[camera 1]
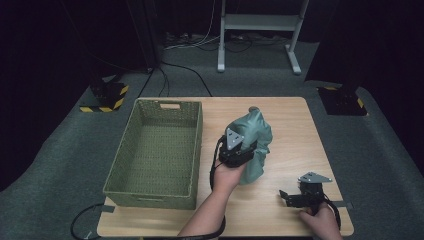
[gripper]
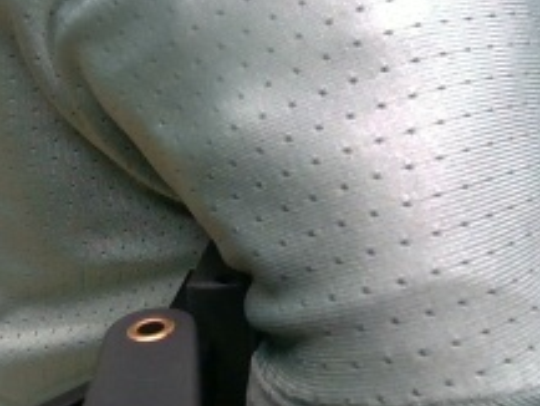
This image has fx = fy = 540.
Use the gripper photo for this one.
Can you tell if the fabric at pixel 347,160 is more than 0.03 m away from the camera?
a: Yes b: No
a
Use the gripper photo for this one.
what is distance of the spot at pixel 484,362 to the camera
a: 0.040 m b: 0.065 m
b
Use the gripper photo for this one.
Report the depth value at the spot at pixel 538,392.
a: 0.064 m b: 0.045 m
a
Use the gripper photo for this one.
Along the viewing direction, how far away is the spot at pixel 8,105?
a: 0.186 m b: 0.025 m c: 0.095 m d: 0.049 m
c
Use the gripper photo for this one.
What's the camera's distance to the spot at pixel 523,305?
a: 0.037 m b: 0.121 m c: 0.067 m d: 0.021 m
c
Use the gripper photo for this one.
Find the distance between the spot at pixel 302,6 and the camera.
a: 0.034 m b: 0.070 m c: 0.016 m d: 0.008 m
b
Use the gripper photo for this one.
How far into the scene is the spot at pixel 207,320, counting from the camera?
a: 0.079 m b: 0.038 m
a
